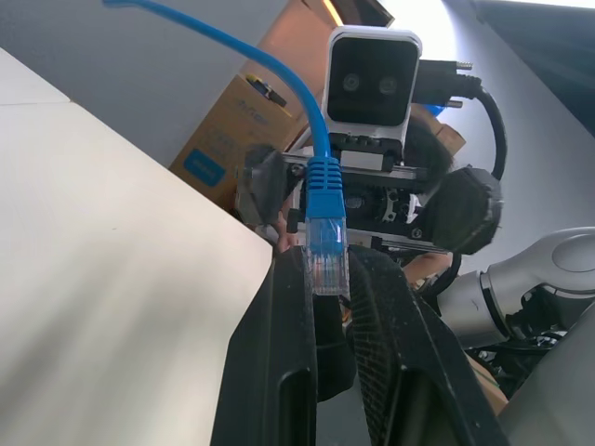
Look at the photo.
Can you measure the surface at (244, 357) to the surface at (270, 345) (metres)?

About 0.005 m.

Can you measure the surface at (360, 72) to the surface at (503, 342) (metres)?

About 0.255 m.

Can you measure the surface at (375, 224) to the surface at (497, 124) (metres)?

About 0.074 m.

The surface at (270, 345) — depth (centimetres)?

Maybe 6.2 cm.

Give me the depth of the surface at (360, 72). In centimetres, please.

16.6 cm from the camera.

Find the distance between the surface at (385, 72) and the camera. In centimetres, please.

Close to 16.4 cm.

